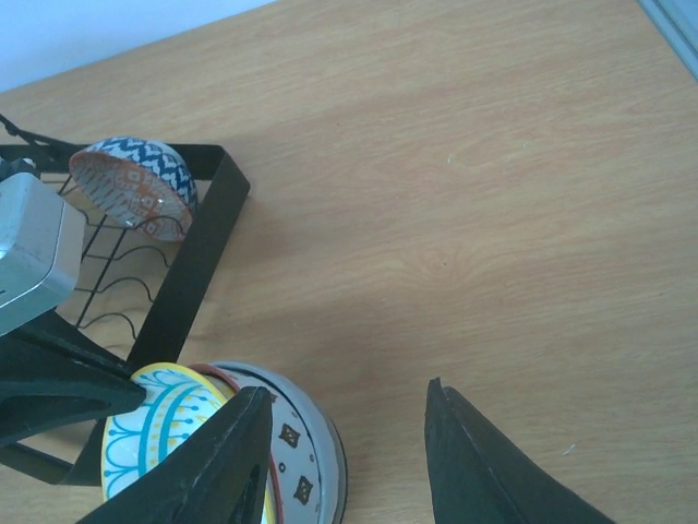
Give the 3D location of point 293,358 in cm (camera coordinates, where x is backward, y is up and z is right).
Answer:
(-34.4, -8.0, -4.2)

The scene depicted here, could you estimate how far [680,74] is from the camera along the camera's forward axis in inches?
14.82

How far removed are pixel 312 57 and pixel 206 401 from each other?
444mm

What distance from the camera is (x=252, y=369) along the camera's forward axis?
0.226 meters

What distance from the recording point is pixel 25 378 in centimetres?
15.7

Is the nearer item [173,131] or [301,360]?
[301,360]

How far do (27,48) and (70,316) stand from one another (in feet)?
1.659

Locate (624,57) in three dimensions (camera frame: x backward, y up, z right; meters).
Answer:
(-0.401, 0.191, 0.263)

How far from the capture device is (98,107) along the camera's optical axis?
0.606 m

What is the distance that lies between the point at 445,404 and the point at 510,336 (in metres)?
0.251

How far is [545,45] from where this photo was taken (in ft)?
1.427

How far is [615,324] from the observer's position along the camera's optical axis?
293 mm

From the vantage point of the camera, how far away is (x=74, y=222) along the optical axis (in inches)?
5.53

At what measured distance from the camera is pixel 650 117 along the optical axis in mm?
363

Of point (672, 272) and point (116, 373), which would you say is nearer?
point (116, 373)

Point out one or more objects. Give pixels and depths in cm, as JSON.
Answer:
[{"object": "blue patterned bowl", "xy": [136, 186], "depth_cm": 43.2}]

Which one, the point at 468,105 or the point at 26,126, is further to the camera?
the point at 26,126

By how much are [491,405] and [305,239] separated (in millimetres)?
209
